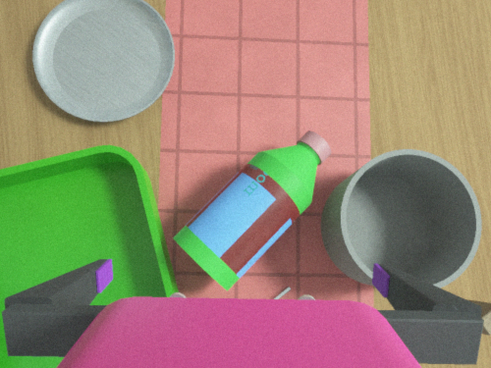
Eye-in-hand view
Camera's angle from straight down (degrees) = 12°
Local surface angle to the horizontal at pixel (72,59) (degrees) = 0°
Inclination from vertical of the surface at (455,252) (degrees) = 1°
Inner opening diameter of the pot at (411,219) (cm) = 10.9 cm
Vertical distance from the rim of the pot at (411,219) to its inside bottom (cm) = 6.3 cm
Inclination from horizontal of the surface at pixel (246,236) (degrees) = 21°
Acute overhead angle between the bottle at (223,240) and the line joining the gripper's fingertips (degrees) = 47°
